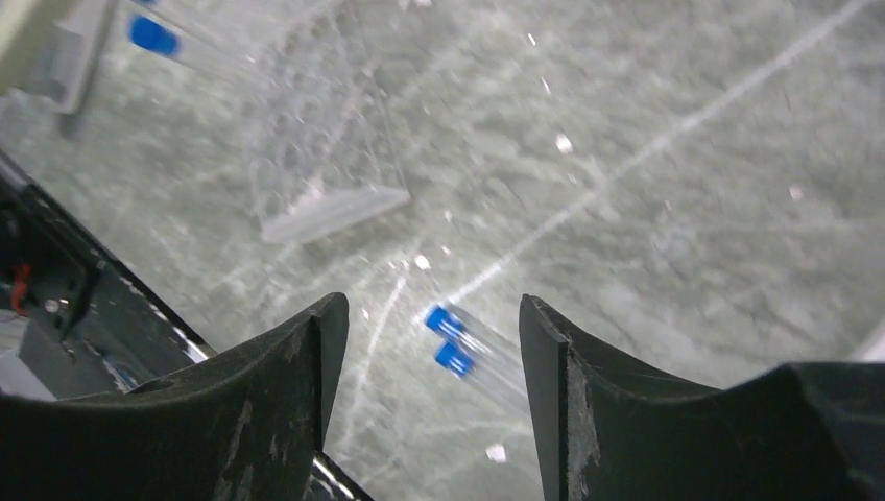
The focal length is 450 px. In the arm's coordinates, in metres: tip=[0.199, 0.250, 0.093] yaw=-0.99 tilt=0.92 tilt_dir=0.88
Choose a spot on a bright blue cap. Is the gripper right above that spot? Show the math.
Bright blue cap: pixel (151, 37)
Spot straight below the gripper: (501, 283)
Gap right in the image ~ -0.138 m
Gap up in the image ~ 0.113 m
Image right, in the arm's axes = (cos(yaw), sin(yaw)) = (cos(-0.99), sin(-0.99)) = (0.549, -0.836)
Image up, in the arm's axes = (-sin(yaw), cos(yaw)) = (0.836, 0.549)
Move = gap right * image right + gap up * image up = -0.138 * (0.549, -0.836) + 0.113 * (0.836, 0.549) = (0.019, 0.177) m
New position = tip + move = (0.199, 0.250) + (0.019, 0.177) = (0.218, 0.427) m
Distance to move = sqrt(0.019**2 + 0.177**2) = 0.178 m
Lined up (within 0.02 m)? 0.178 >= 0.02, so no
